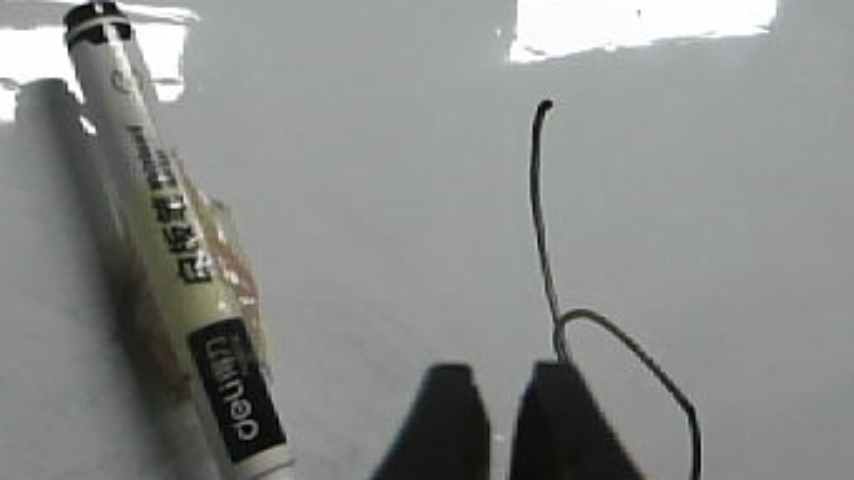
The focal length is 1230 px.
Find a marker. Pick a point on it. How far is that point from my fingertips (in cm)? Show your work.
Where the fingertips would meet: pixel (502, 452), depth ~ 11.6 cm
Marker: pixel (156, 199), depth ~ 27.0 cm
Ahead = object depth - fingertip depth = 27.0 - 11.6 = 15.4 cm
Right of the fingertips ~ -7.6 cm
Down from the fingertips ~ -1.1 cm
Straight-line distance = sqrt(ahead**2 + right**2 + down**2) = sqrt(15.4**2 + (-7.6)**2 + (-1.1)**2) = 17.2 cm
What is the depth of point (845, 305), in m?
0.426
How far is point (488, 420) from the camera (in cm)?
9.9
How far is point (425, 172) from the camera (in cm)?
35.3
